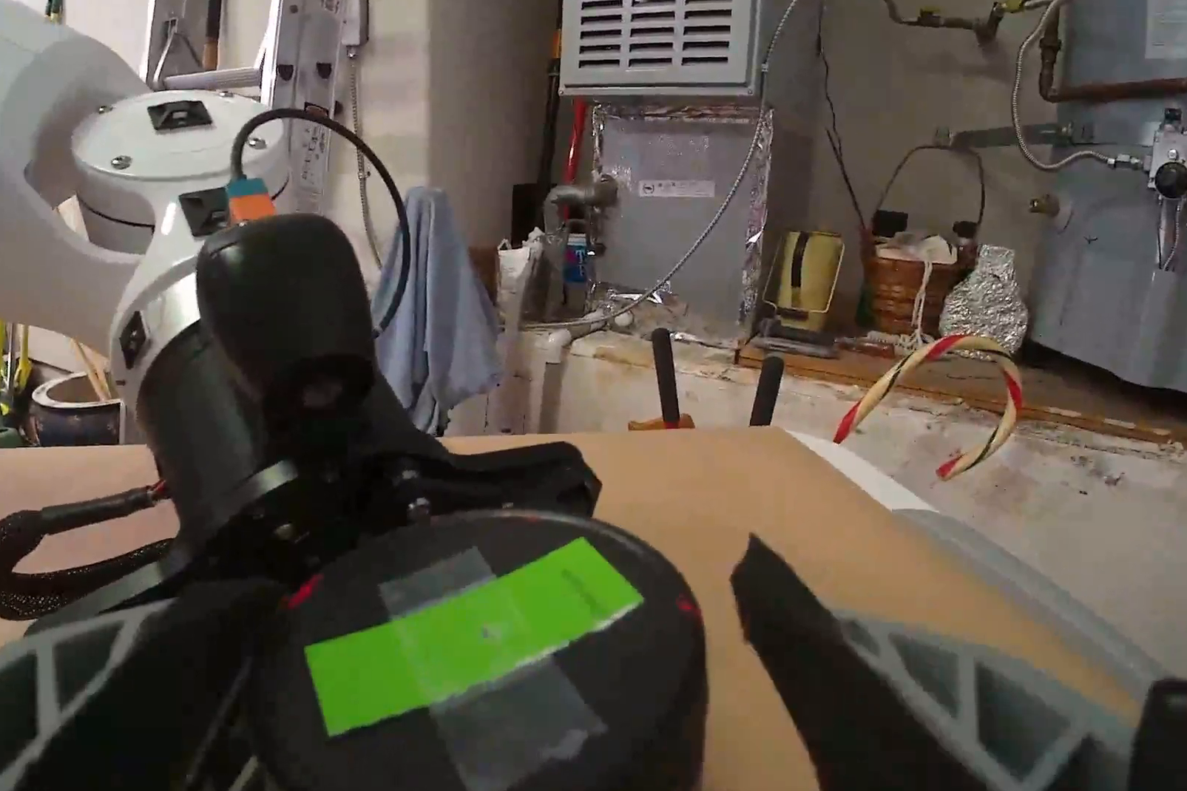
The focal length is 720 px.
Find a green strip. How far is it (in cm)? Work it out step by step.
Pixel: (477, 636)
Opposite edges: (317, 696), (622, 575)
Apparent size = sqrt((622 - 317)**2 + (696 - 575)**2) = 328 px
Real size ~ 4.6 cm
Depth = focal length * real size / apparent size = 720 * 4.6 / 328 = 10.1 cm
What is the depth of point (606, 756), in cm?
8.1
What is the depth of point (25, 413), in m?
2.04
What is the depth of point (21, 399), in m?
2.10
